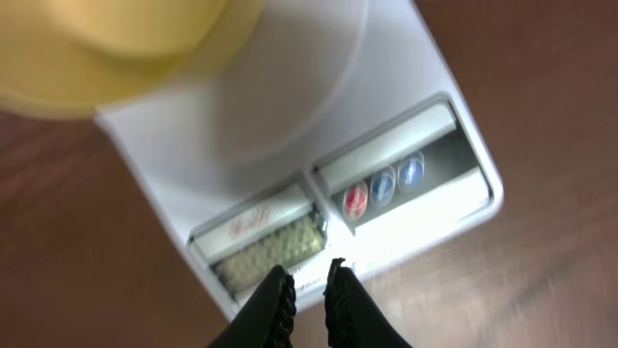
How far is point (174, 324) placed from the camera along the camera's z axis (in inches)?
7.44

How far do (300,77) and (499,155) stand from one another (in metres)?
0.107

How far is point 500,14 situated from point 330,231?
5.20 inches

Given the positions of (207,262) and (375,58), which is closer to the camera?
(375,58)

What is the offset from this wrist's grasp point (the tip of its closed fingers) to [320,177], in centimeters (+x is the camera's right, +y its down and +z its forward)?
(0.5, -3.2, 5.1)

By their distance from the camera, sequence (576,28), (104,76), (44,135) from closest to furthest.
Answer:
(104,76) → (576,28) → (44,135)

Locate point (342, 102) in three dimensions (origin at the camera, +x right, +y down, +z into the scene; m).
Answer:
(0.014, -0.032, 0.139)

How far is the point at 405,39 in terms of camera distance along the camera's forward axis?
0.438ft

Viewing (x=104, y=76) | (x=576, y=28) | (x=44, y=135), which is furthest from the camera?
(x=44, y=135)

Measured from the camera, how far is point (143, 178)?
155mm

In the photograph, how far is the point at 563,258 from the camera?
0.158 m

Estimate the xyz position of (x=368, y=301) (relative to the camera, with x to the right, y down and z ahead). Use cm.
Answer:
(1.3, 2.9, 7.1)

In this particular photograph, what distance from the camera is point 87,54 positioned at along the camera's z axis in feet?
0.415

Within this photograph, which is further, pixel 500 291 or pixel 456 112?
pixel 500 291

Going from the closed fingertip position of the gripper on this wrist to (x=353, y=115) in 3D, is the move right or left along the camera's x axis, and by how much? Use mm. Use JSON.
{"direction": "right", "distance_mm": 20}

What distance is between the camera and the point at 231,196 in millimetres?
152

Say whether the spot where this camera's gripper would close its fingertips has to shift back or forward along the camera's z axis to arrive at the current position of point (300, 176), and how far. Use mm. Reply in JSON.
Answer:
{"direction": "forward", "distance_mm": 52}

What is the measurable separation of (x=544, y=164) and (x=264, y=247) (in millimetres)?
145

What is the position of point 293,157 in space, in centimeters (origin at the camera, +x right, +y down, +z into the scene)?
(-0.8, -0.8, 14.5)

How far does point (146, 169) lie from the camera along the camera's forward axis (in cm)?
15.3

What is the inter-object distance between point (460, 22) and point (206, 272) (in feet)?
0.582

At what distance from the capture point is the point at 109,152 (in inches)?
7.12

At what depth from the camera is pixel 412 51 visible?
13.4 centimetres

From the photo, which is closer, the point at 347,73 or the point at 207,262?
the point at 347,73

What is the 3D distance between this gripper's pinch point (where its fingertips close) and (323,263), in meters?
0.062

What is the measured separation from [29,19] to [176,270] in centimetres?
13.6

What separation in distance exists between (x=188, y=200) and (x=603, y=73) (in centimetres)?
20.7
